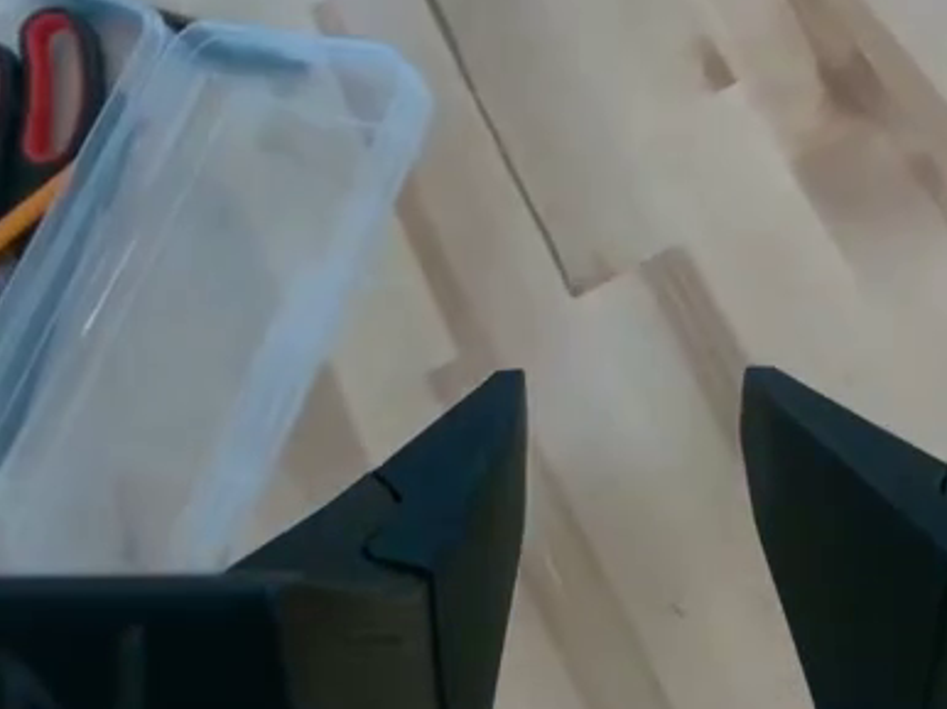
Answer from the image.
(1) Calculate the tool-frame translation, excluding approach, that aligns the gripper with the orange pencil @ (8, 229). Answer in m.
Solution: left: 0.226m, then down: 0.033m
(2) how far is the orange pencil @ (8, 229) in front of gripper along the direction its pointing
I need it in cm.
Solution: 19.2cm
